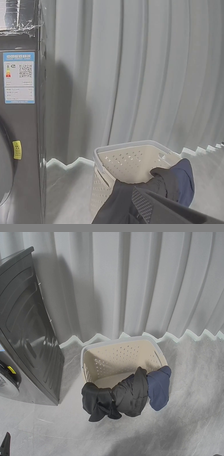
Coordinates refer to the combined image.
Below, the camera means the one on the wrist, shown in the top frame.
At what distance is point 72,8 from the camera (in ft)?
2.326

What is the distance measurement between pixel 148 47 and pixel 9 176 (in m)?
1.084

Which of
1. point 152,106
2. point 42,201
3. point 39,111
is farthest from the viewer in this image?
point 152,106

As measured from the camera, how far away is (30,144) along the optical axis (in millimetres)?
313

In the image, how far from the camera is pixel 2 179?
27.1 cm

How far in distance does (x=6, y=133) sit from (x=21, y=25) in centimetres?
24.4

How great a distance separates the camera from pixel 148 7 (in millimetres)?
944

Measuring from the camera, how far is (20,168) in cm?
32.0

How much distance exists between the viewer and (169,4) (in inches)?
36.74

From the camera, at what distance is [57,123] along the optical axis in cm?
90.7

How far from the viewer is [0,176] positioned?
26.9 centimetres

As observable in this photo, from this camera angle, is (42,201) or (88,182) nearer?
(42,201)

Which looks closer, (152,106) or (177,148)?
(152,106)

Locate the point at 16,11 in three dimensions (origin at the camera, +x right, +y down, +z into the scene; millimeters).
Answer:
(-169, -206, 217)

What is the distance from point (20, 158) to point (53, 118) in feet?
2.013

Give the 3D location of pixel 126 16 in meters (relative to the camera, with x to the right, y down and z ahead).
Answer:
(0.131, -0.608, 0.898)

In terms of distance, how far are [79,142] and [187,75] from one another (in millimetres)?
1037

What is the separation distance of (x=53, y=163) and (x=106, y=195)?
608 mm

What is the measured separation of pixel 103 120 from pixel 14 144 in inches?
28.09

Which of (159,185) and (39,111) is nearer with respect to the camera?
(39,111)

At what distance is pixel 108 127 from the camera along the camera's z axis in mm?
1000

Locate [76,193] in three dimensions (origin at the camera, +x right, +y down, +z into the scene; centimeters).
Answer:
(-18.3, 47.5, 78.2)

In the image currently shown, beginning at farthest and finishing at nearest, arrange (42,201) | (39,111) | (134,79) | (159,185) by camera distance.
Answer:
(134,79)
(159,185)
(42,201)
(39,111)
